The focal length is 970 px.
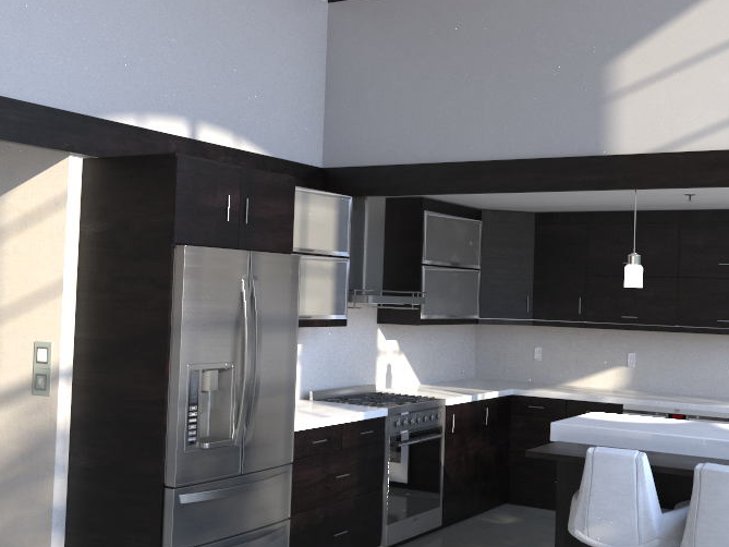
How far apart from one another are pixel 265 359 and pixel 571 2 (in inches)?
105

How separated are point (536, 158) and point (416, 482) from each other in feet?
7.26

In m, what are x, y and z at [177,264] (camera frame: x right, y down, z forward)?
(-0.84, -0.04, 4.45)

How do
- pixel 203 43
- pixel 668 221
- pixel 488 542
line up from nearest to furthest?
pixel 203 43
pixel 488 542
pixel 668 221

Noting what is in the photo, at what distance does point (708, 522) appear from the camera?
3.73 meters

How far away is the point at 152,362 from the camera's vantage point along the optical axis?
4493 mm

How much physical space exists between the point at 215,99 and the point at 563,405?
3445 mm

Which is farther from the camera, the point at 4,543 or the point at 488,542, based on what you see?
the point at 488,542

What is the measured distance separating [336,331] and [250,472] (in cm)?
192

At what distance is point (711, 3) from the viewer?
502 centimetres

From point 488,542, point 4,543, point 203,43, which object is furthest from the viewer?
point 488,542

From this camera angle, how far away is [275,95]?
5.99 meters

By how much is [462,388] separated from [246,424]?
2.85 meters

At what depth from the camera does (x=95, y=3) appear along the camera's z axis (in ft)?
15.9

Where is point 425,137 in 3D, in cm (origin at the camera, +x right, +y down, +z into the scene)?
(38, -84, 597)

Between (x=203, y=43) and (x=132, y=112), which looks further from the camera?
(x=203, y=43)

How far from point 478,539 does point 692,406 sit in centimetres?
177

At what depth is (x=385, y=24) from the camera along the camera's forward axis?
6167mm

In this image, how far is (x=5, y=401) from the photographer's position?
4.92m

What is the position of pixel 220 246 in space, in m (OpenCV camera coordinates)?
(-0.69, -0.13, 4.71)

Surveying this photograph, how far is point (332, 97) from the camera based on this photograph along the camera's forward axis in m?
6.37

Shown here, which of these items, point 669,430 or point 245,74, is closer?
point 669,430

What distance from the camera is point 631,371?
7.53 metres
